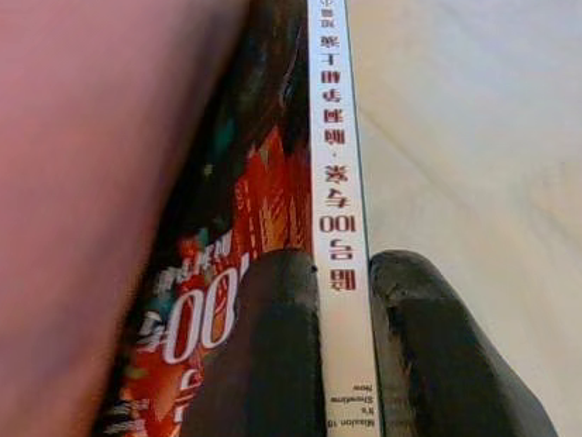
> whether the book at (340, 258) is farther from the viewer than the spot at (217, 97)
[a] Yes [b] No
b
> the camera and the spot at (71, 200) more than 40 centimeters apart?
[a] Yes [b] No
b
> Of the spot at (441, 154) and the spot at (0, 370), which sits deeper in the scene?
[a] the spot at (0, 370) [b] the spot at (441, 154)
b
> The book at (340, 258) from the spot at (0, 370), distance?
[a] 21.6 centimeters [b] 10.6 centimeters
b
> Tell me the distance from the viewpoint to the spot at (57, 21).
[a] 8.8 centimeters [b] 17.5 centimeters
b
